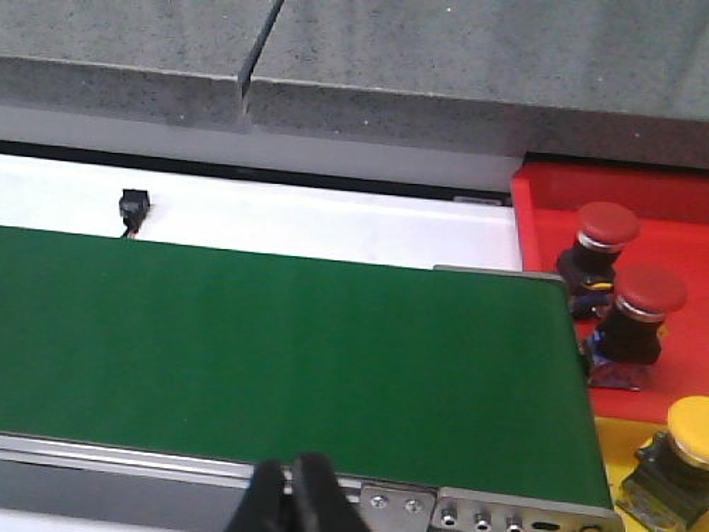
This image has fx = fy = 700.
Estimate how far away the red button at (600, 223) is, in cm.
41.5
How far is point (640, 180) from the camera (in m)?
0.53
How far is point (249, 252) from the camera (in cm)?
41.9
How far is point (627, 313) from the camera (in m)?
0.39
